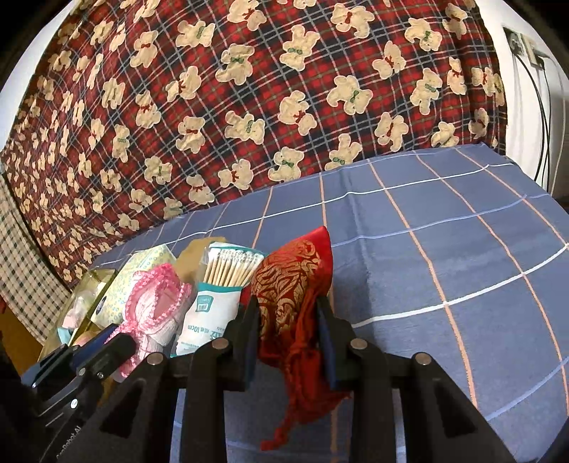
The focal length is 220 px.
The surface at (362, 183) and the surface at (206, 126) are 28 cm apart.
From the look of it, the surface at (182, 345) is 13 cm from the camera.
Measured from the camera, the surface at (206, 126) is 32 cm away.
The 3D distance between the surface at (296, 338) and the surface at (130, 360) comes to 12 cm.
Comparing the surface at (362, 183) with the surface at (130, 360), the object at greater depth is the surface at (362, 183).
The Euclidean distance from the surface at (278, 361) to the surface at (298, 83) measures 36 cm.
